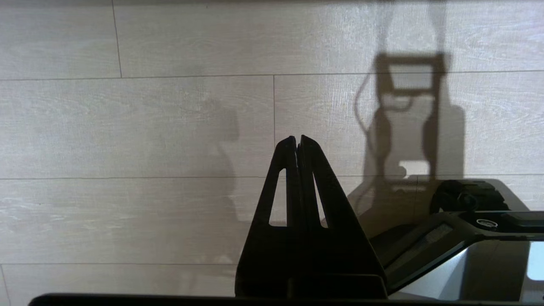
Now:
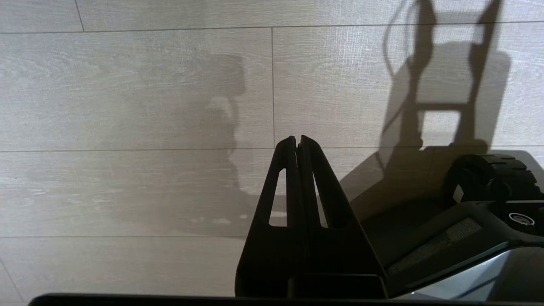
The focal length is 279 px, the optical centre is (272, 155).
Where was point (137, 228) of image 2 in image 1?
[145, 255]
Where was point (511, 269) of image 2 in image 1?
[479, 262]
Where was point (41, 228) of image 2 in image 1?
[53, 254]
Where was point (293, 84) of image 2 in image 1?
[291, 121]
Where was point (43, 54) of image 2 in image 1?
[86, 95]
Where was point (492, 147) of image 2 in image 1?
[467, 175]
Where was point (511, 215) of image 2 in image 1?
[478, 220]
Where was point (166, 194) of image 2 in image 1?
[175, 220]
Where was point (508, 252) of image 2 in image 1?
[474, 245]
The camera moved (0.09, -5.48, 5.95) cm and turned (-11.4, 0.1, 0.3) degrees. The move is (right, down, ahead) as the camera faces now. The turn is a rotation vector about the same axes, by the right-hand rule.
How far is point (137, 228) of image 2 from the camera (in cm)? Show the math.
Match in image 1: (145, 255)
Lens distortion: small
Without the rotation = (145, 255) rotated by (11.4, -0.1, -0.3) degrees = (151, 196)
Parallax in y = 196 - 228 = -32 px
Pixels from centre = 196 - 155 = 41 px
Depth = (focal length * move down - pixels from centre * move ahead) / parallax = (279 * (-5.48) - 41 * 5.95) / (-32) = (-1528.92 - 243.95) / (-32) = -1772.87 / (-32) = 55.4 cm
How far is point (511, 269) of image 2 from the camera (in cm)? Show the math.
Match in image 1: (479, 262)
Lens distortion: small
Without the rotation = (479, 262) rotated by (11.4, -0.1, -0.3) degrees = (468, 201)
Parallax in y = 201 - 269 = -68 px
Pixels from centre = 201 - 155 = 46 px
Depth = (focal length * move down - pixels from centre * move ahead) / parallax = (279 * (-5.48) - 46 * 5.95) / (-68) = (-1528.92 - 273.7) / (-68) = -1802.62 / (-68) = 26.5 cm
